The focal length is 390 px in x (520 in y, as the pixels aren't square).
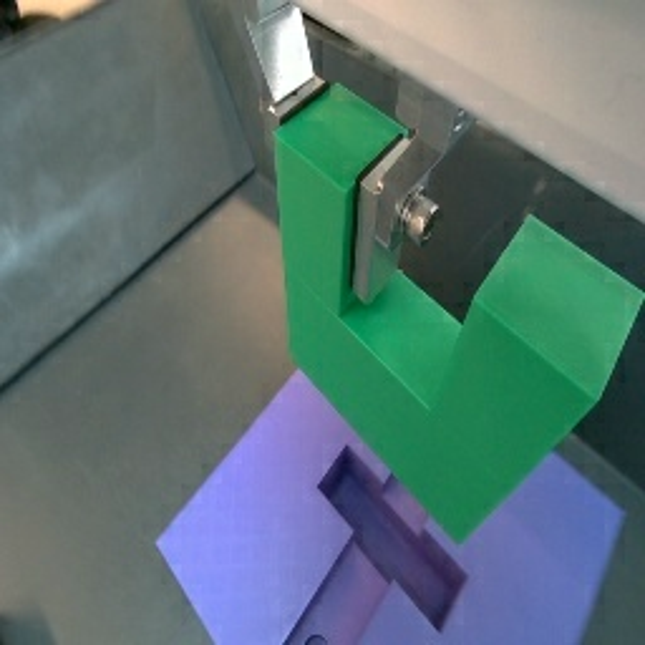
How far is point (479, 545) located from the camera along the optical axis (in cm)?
26.3

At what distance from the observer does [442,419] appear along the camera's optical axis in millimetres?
133

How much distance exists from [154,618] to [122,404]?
0.498ft

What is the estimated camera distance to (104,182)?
1.433 ft

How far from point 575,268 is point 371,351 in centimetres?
6.7

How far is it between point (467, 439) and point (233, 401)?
0.282 metres

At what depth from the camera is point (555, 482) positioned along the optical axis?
0.916 feet

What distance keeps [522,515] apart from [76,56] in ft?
1.768

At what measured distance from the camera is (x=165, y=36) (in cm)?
47.2

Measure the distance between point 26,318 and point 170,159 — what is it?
0.202m

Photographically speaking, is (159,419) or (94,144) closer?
(159,419)

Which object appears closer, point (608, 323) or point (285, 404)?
point (608, 323)

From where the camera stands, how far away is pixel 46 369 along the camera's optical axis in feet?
1.311

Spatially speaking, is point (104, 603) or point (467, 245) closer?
point (104, 603)

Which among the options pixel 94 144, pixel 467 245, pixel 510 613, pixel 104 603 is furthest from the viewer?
pixel 94 144

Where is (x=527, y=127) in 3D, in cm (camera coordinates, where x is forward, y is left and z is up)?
(6.4, -3.5, 2.4)

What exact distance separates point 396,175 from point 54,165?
1.436 feet

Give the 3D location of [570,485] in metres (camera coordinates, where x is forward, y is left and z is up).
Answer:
(0.278, -0.182, -0.087)

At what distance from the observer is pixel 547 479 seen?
28.0 centimetres

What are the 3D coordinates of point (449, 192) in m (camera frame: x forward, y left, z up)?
(0.351, -0.120, 0.087)

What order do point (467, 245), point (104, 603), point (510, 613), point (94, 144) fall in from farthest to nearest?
point (94, 144) → point (467, 245) → point (104, 603) → point (510, 613)

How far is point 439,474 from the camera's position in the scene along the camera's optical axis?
153 mm

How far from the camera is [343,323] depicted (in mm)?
149
